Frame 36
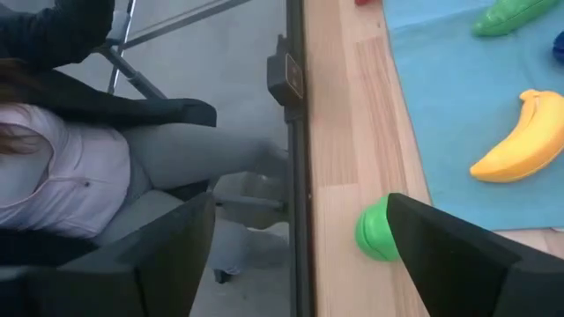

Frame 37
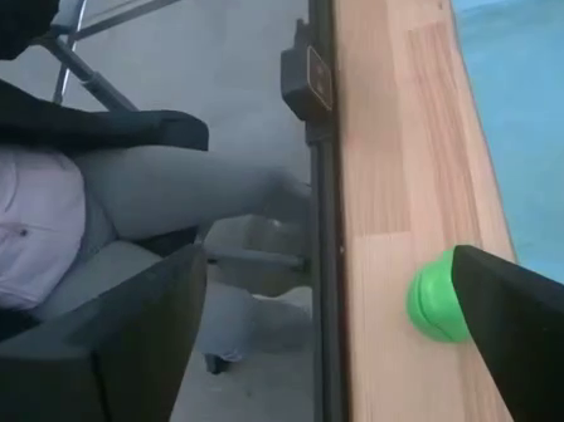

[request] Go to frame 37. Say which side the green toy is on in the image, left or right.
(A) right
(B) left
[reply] A
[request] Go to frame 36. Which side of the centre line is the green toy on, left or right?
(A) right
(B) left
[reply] A
